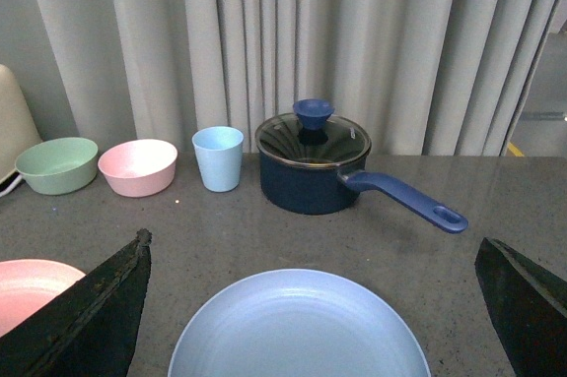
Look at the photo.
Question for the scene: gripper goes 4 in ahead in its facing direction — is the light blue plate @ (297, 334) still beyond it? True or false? true
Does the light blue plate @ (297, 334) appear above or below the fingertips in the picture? below
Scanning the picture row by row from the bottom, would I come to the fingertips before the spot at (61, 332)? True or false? false
